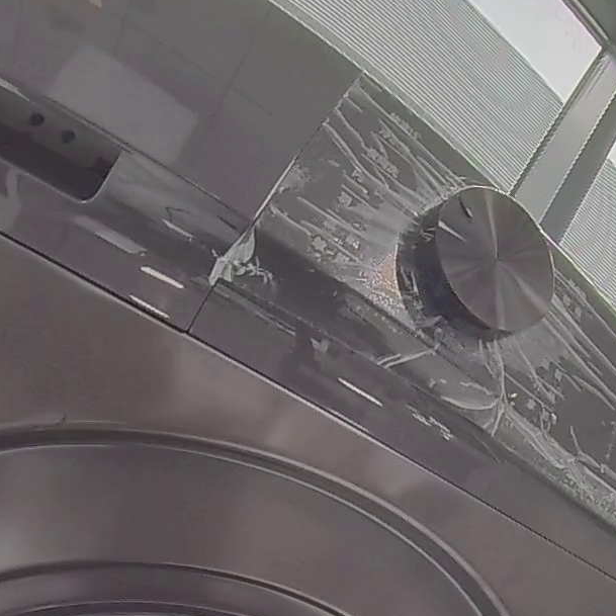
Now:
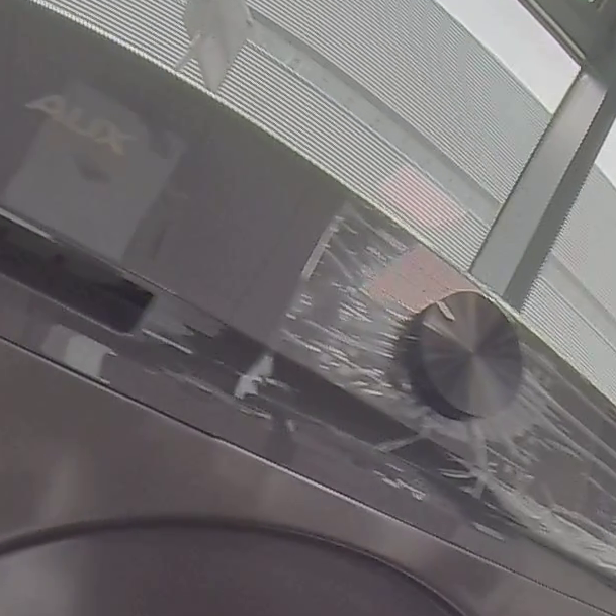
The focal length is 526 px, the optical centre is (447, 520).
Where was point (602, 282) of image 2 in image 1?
[609, 274]
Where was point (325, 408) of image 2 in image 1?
[320, 308]
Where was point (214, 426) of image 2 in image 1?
[193, 323]
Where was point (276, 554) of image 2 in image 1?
[253, 486]
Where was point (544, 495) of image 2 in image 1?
[570, 440]
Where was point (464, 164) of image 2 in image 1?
[480, 142]
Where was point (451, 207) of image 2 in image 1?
hidden
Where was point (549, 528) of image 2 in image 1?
[573, 482]
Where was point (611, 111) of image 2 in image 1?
out of view
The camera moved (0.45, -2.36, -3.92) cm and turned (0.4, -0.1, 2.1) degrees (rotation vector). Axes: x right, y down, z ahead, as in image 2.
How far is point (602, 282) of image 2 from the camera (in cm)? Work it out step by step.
Same point in image 1: (609, 274)
Lens distortion: too large to triangulate
Depth by eye ≈ 131.4 cm
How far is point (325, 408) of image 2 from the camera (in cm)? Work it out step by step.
Same point in image 1: (320, 308)
Lens distortion: too large to triangulate
Depth by eye ≈ 21.0 cm
